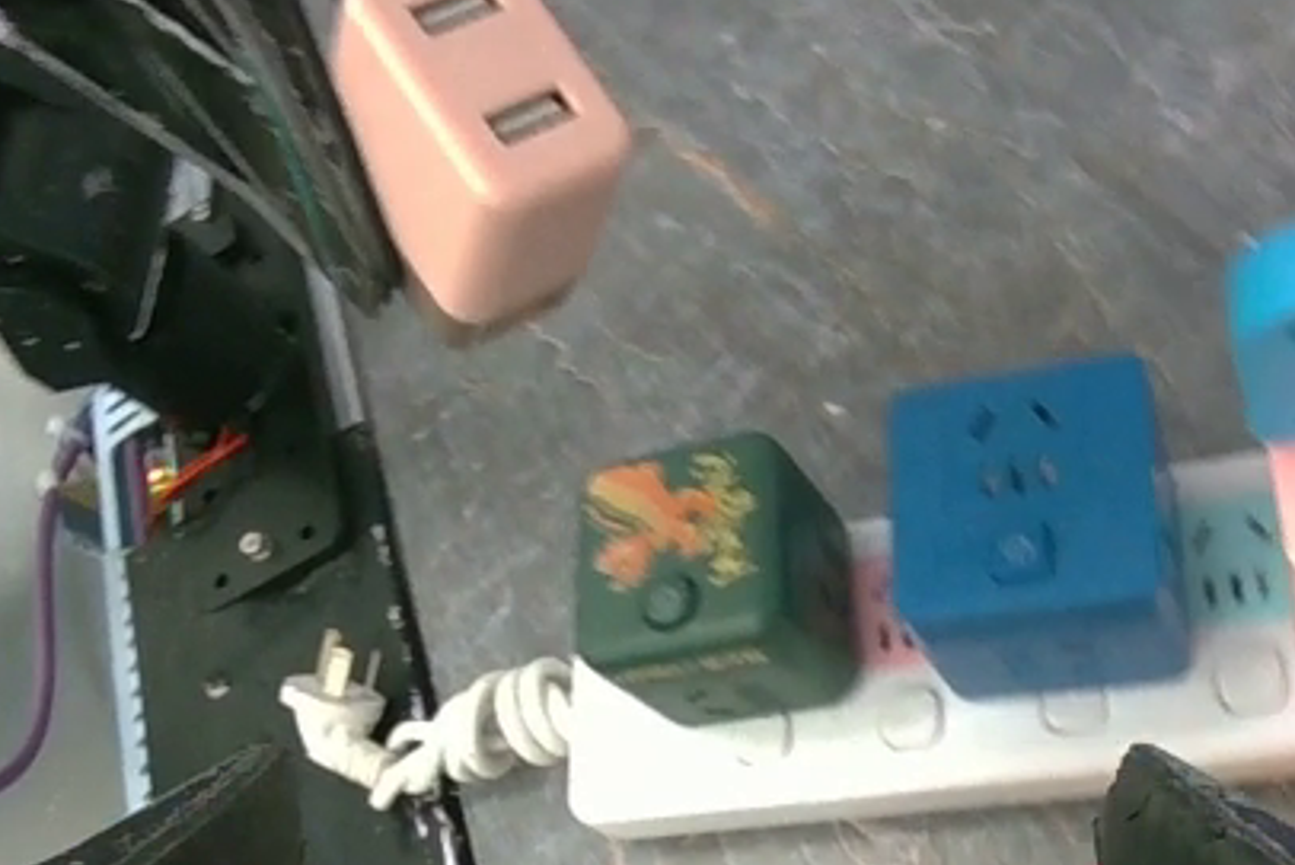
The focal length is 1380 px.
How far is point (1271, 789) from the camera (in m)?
0.345
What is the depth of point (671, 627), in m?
0.328
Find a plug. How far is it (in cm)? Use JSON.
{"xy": [480, 116], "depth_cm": 18.0}
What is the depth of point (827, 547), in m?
0.360
